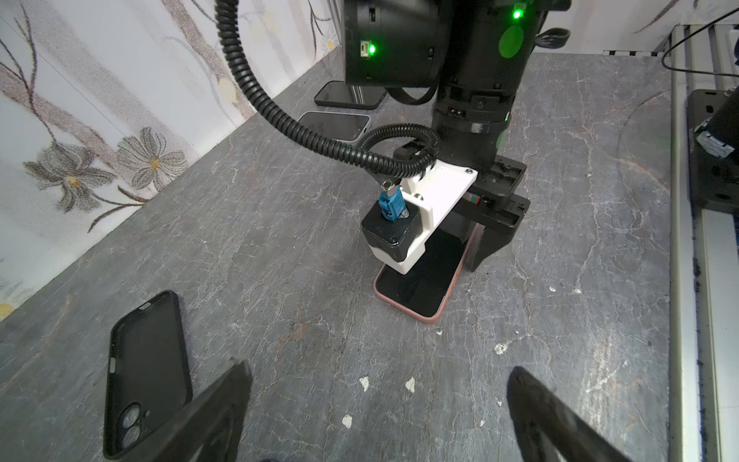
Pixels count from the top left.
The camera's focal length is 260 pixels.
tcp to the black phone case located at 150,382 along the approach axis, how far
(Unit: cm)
11.4
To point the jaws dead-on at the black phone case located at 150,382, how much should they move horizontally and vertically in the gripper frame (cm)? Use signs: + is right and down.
[-23.5, 16.6]
